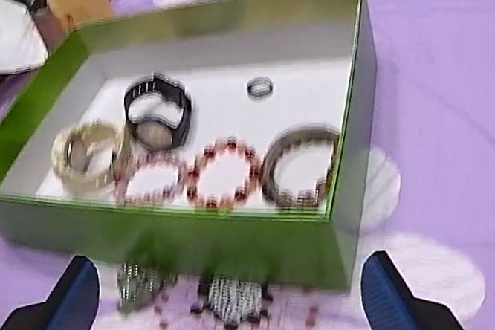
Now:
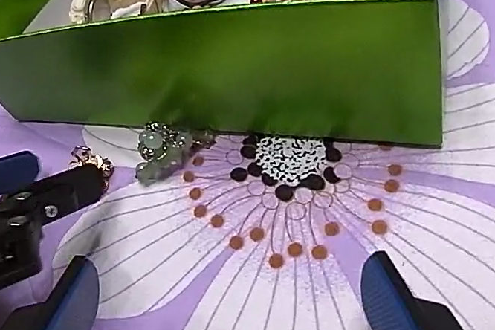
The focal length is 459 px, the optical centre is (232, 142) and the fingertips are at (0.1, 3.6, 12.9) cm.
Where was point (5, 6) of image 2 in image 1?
out of view
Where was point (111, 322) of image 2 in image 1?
out of view
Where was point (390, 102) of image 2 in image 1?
[310, 254]
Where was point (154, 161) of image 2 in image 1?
[130, 299]
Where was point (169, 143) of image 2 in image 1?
[142, 285]
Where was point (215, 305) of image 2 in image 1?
out of view
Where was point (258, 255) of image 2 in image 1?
out of view
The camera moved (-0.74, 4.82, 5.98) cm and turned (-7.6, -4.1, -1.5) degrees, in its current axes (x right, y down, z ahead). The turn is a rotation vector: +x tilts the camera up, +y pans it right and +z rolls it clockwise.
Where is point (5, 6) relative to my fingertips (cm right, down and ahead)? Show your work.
Match in image 1: out of view, so can't triangulate
Depth by eye ≈ 28.0 cm
Right of the camera ≈ -15.7 cm
Down from the camera ≈ -9.5 cm
From the fingertips = (right, down, depth) - fingertips = (-15.7, -9.5, 28.0) - (0.1, 3.6, 12.9) = (-15.8, -13.1, 15.1) cm
Between the fingers? no
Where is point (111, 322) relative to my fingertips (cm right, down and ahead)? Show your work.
Match in image 1: out of view, so can't triangulate
Depth by eye ≈ 17.8 cm
Right of the camera ≈ -5.1 cm
Down from the camera ≈ 7.6 cm
From the fingertips = (right, down, depth) - fingertips = (-5.1, 7.6, 17.8) - (0.1, 3.6, 12.9) = (-5.2, 4.0, 4.9) cm
Between the fingers? no
